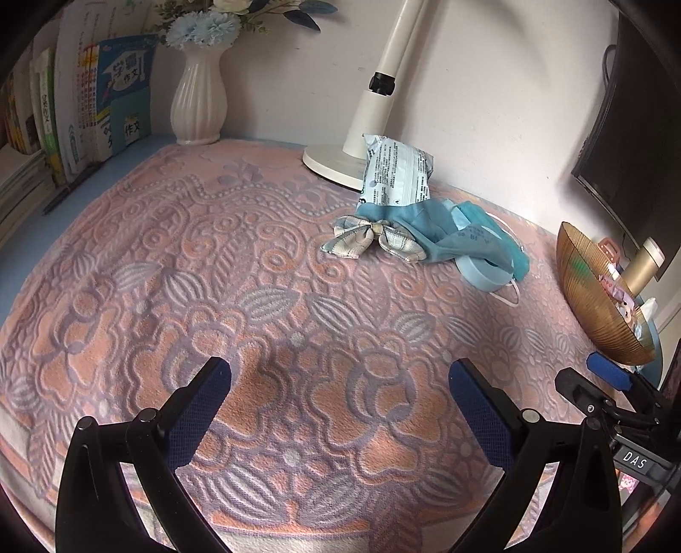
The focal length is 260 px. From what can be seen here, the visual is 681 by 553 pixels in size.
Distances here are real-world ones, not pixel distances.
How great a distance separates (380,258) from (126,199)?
247 mm

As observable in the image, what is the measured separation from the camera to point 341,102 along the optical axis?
0.34 meters

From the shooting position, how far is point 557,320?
0.736ft

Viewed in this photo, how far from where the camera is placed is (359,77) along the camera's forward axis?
0.31 meters

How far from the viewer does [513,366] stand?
167mm

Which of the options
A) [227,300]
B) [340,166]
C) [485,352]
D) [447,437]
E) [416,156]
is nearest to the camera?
[447,437]

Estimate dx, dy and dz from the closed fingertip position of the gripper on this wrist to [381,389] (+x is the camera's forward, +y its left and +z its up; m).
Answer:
(0.006, -0.025, -0.024)

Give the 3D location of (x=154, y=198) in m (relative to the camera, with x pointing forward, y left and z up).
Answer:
(0.190, 0.171, 0.079)

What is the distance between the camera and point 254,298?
0.15 meters

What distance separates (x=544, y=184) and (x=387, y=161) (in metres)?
0.43

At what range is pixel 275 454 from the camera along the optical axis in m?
0.10

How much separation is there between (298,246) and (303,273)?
2.8 cm

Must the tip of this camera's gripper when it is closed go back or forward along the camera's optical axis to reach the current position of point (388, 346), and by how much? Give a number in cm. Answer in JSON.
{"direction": "forward", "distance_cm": 2.6}

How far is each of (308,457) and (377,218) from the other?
0.19m

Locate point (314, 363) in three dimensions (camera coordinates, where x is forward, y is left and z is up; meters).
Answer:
(0.136, 0.012, -0.043)

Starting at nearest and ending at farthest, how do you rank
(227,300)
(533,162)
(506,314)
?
(227,300), (506,314), (533,162)

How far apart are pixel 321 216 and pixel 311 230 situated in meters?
0.03

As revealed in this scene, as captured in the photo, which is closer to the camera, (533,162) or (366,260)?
(366,260)

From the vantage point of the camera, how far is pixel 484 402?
73 mm

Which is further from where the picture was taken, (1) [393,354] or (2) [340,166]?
(2) [340,166]

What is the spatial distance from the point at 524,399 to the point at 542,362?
5.4cm

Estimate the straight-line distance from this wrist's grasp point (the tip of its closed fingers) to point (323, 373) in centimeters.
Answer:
1.5

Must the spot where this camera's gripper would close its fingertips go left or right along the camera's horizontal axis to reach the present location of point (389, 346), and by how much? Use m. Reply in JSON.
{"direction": "right", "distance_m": 0.033}

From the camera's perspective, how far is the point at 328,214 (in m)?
0.24

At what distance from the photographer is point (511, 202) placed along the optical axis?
44.3 cm

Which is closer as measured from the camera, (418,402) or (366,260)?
(418,402)

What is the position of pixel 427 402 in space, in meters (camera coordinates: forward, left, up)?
(0.136, -0.053, -0.069)
